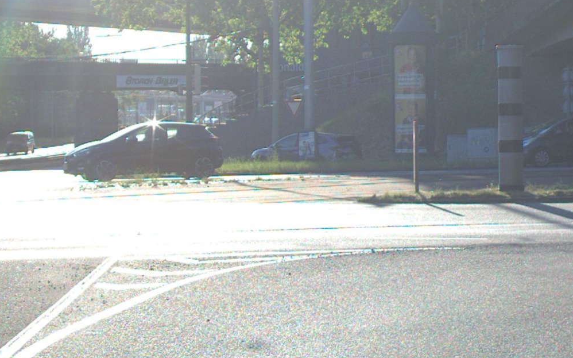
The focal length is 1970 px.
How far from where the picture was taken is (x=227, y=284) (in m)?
17.4

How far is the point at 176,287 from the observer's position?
56.3ft

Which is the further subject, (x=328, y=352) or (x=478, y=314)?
(x=478, y=314)

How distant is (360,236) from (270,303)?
8.00m

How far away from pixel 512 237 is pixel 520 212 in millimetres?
4895

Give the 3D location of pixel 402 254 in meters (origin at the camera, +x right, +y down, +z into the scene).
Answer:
(1.24, 0.79, 20.87)

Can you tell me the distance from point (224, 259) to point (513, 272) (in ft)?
10.1

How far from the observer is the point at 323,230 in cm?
2480

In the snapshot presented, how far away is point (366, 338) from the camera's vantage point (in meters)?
13.4

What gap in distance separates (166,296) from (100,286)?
126 cm

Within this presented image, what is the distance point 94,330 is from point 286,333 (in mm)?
1367

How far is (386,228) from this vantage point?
2533cm

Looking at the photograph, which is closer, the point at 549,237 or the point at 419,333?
the point at 419,333

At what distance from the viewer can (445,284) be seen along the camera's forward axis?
17.4 m

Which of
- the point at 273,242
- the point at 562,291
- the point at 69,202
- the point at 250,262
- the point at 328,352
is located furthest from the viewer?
the point at 69,202

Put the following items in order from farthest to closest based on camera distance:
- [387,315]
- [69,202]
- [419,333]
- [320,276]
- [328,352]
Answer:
[69,202], [320,276], [387,315], [419,333], [328,352]

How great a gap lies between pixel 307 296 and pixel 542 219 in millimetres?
11534

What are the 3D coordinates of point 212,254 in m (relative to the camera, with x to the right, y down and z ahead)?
(-0.78, 0.80, 20.91)

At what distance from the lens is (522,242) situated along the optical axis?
895 inches

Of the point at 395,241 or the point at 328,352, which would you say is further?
the point at 395,241

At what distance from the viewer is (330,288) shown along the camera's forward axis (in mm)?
17166

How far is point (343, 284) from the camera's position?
17492 millimetres

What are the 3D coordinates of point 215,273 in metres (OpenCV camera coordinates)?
(-0.67, 0.88, 18.63)
